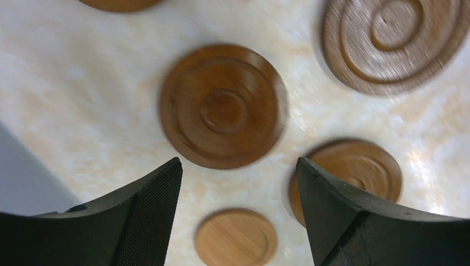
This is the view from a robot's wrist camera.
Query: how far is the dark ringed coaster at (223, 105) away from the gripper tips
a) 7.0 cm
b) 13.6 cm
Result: a)
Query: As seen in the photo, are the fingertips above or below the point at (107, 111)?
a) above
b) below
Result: b)
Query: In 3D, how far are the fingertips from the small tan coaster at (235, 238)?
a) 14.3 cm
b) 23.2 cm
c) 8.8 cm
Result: a)
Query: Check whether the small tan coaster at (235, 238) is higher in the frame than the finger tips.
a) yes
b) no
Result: b)
